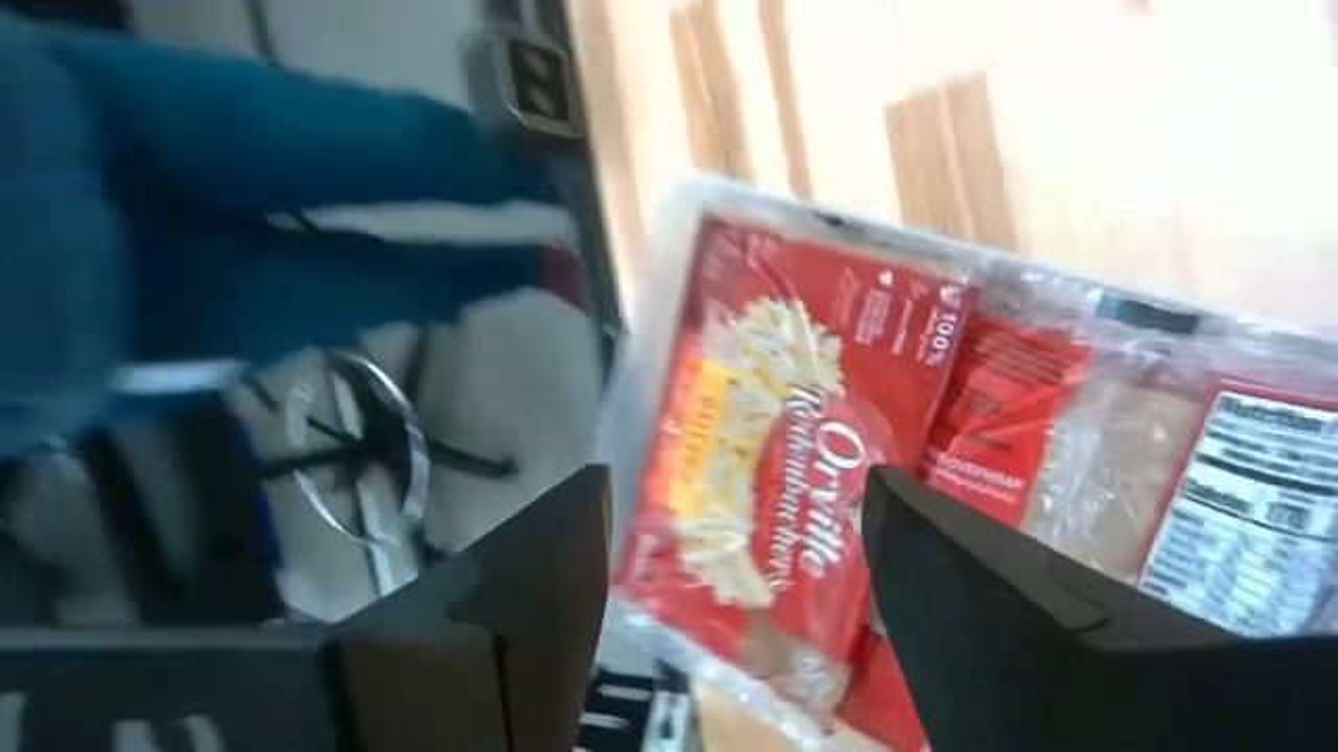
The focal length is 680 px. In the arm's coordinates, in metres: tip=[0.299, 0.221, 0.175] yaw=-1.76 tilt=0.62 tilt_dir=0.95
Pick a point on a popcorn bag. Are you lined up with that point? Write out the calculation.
Popcorn bag: pixel (824, 312)
Where the gripper would land if it went straight down: (918, 400)
Error right in the picture ~ -0.032 m
Error up in the picture ~ 0.028 m
Picture right, in the arm's axes = (cos(yaw), sin(yaw)) = (cos(-1.76), sin(-1.76)) = (-0.188, -0.982)
Picture up, in the arm's axes = (-sin(yaw), cos(yaw)) = (0.982, -0.188)
Move = error right * picture right + error up * picture up = -0.032 * (-0.188, -0.982) + 0.028 * (0.982, -0.188) = (0.034, 0.026) m
New position = tip + move = (0.299, 0.221) + (0.034, 0.026) = (0.333, 0.247) m
Distance to move = sqrt(0.034**2 + 0.026**2) = 0.043 m
Lined up (within 0.02 m)? 0.043 >= 0.02, so no
